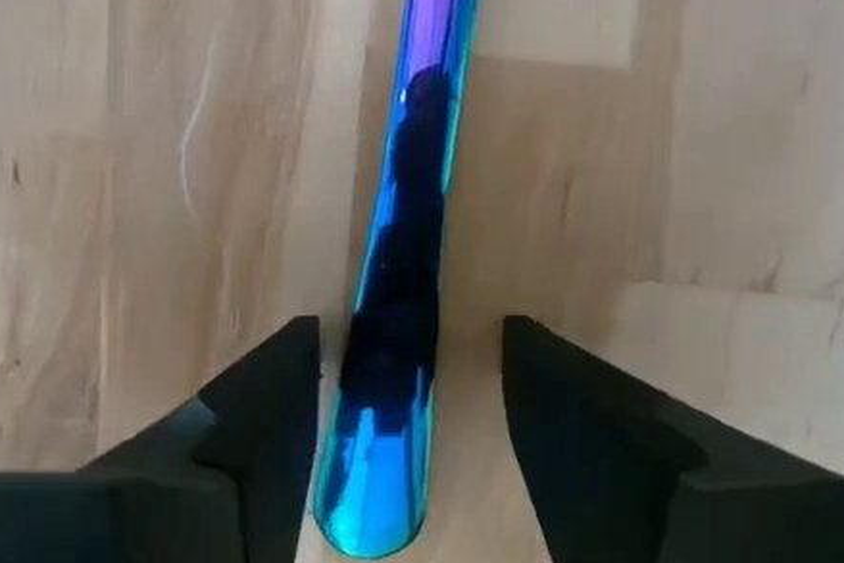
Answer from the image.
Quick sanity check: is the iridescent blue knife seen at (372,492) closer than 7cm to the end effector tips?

Yes

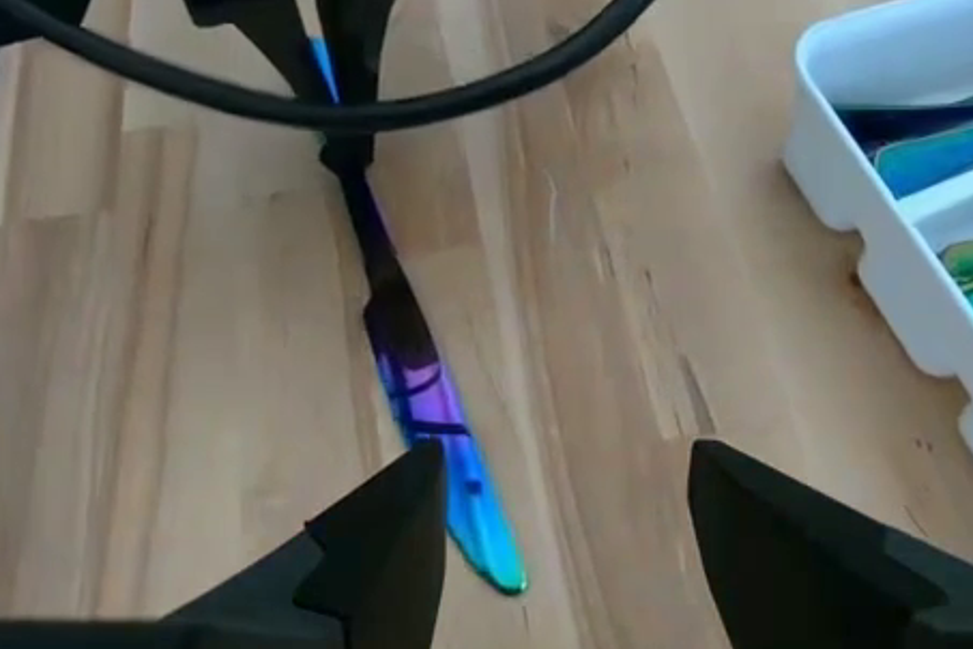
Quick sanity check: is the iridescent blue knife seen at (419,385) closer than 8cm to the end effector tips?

No

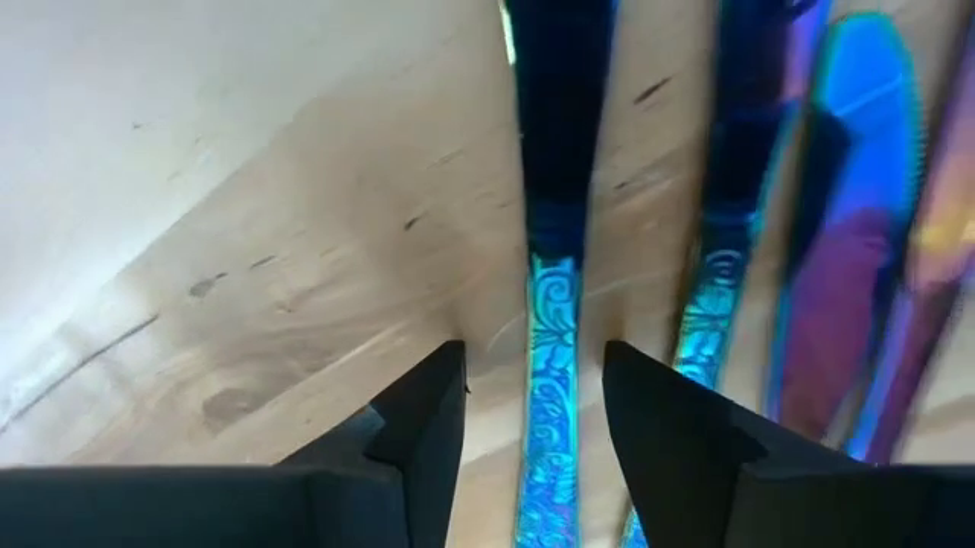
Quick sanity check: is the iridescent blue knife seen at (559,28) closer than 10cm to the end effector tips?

Yes

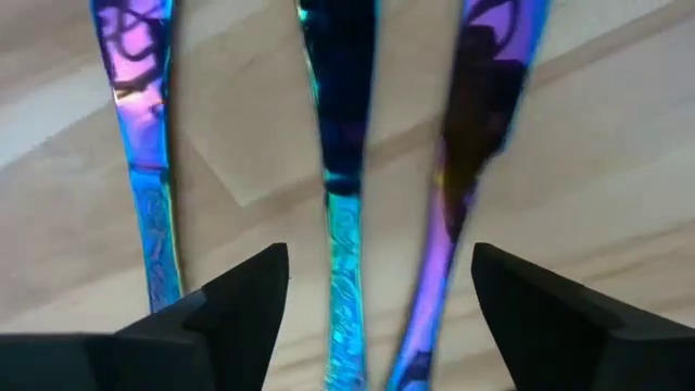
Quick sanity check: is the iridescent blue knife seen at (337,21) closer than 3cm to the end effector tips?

No

